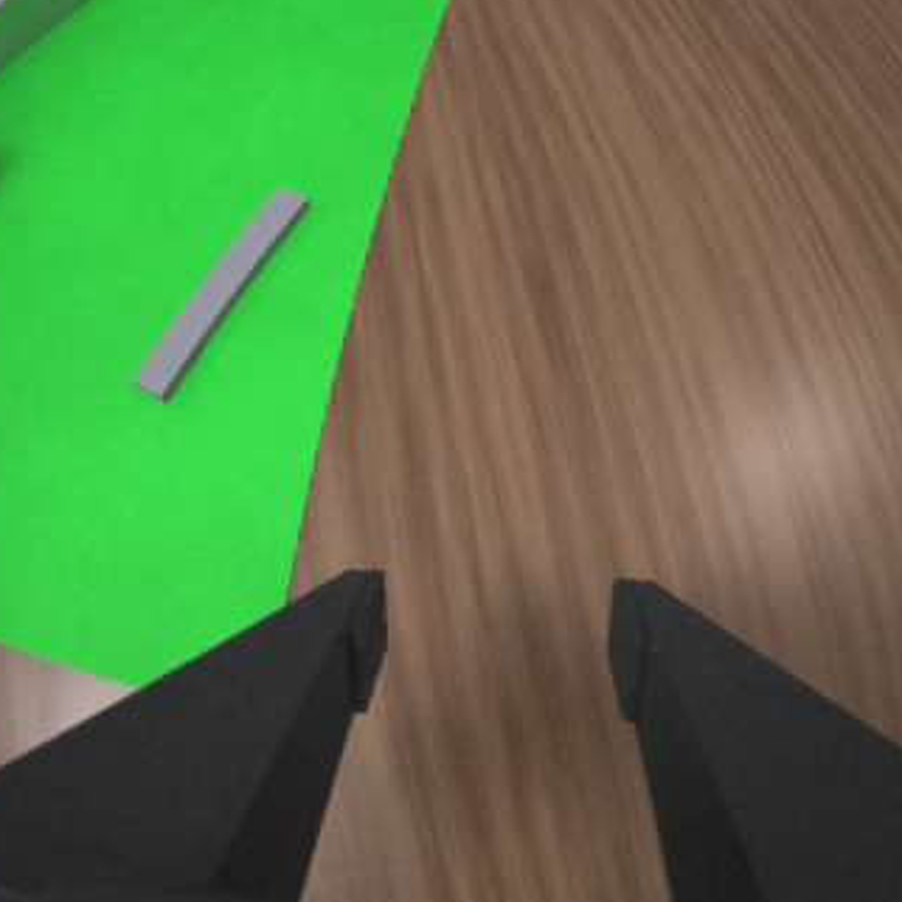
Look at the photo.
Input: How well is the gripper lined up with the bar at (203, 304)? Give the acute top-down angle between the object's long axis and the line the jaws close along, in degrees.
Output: 65°
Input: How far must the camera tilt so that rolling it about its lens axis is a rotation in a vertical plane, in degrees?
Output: 70°
